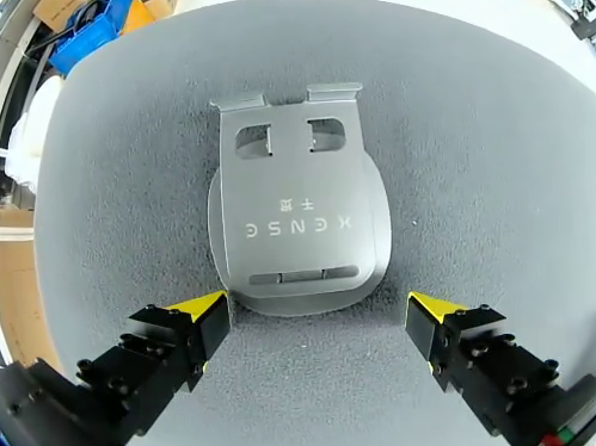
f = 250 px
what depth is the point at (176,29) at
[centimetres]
11.6
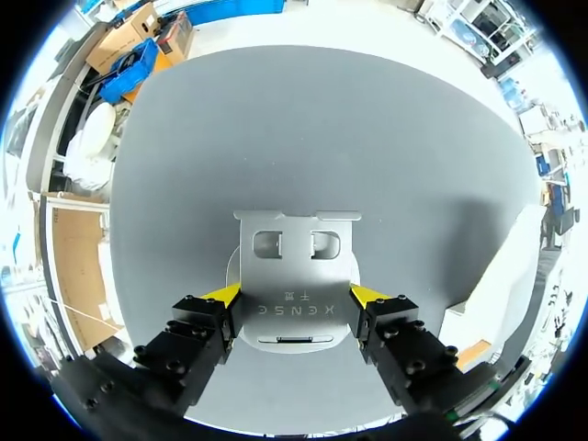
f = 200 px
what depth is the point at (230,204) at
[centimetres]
20.4
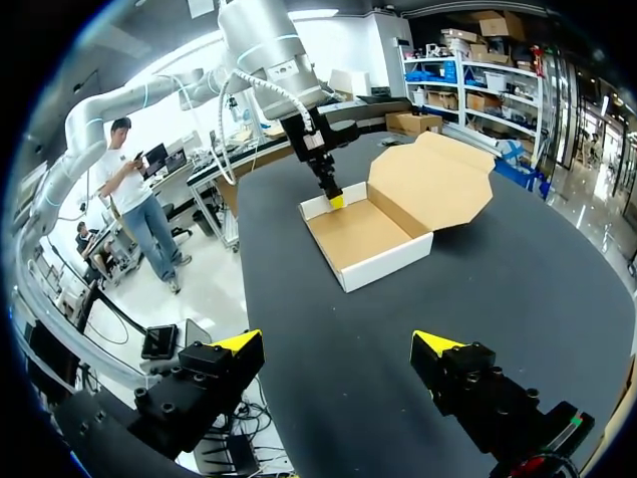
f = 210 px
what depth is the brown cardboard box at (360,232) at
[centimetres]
36.1
